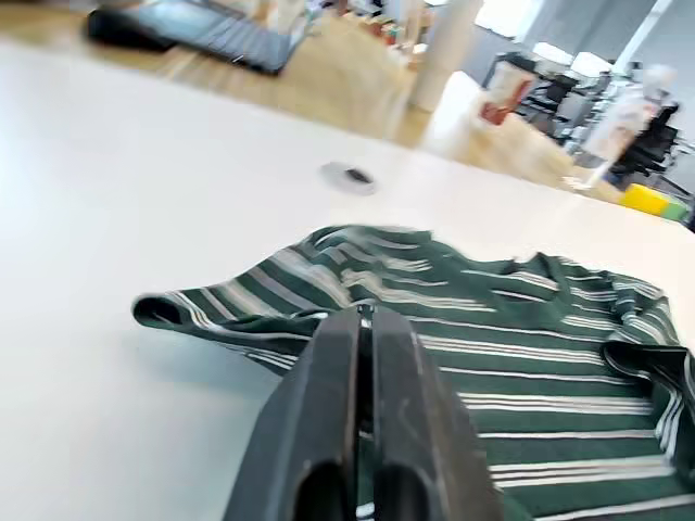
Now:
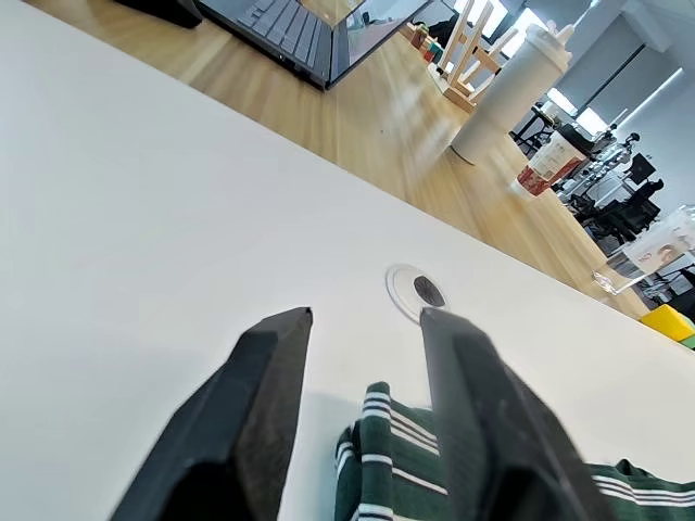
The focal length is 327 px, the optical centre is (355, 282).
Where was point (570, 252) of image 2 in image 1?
[537, 163]
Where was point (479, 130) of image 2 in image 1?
[423, 78]
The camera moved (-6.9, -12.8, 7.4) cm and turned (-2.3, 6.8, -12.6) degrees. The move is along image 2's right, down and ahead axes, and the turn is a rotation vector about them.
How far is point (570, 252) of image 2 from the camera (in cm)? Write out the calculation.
Match in image 1: (537, 163)
Lens distortion: small
Corrected for the turn = (537, 163) rotated by (2.3, -6.8, 12.6) degrees = (513, 192)
Disparity in y = 192 - 252 = -60 px
Pixels from centre = 192 - 282 = -90 px
Depth = (focal length * move down - pixels from centre * move ahead) / disparity = (327 * (-12.8) - (-90) * 7.4) / (-60) = (-4185.6 - (-666)) / (-60) = -3519.6 / (-60) = 58.7 cm
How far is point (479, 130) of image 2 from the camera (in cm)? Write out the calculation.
Match in image 1: (423, 78)
Lens distortion: small
Corrected for the turn = (423, 78) rotated by (2.3, -6.8, 12.6) degrees = (429, 81)
Disparity in x = 429 - 479 = -50 px
Pixels from centre = 429 - 355 = 74 px
Depth = (focal length * move right - pixels from centre * move ahead) / disparity = (327 * (-6.9) - 74 * 7.4) / (-50) = (-2256.3 - 547.6) / (-50) = -2803.9 / (-50) = 56.1 cm
